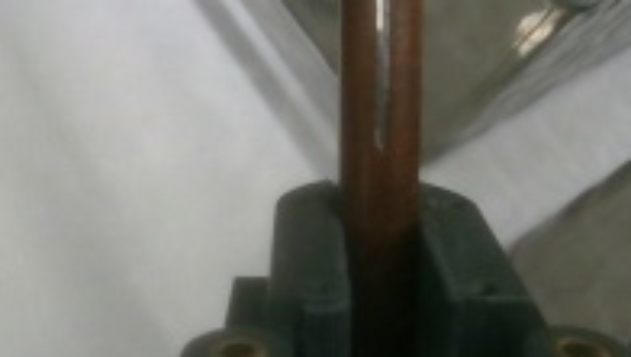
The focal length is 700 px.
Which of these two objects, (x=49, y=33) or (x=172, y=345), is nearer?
(x=172, y=345)

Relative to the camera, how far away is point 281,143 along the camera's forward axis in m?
0.20

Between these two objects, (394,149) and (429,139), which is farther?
(429,139)

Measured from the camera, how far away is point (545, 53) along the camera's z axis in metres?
0.17

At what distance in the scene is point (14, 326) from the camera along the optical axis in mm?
155

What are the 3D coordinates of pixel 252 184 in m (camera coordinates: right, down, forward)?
(-0.017, 0.002, 0.189)

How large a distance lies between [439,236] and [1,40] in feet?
0.49

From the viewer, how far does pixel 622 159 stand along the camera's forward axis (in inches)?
9.18

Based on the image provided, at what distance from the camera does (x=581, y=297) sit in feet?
0.54

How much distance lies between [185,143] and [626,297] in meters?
0.11

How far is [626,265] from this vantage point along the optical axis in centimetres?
14.9

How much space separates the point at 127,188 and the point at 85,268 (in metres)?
0.02

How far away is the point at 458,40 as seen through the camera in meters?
0.16

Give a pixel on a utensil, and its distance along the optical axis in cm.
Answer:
[384, 1], 7.8 cm

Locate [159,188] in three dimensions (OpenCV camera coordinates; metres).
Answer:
(-0.040, 0.003, 0.180)

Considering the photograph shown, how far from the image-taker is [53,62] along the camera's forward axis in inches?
7.33

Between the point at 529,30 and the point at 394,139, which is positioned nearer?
the point at 394,139

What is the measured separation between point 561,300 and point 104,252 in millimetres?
112
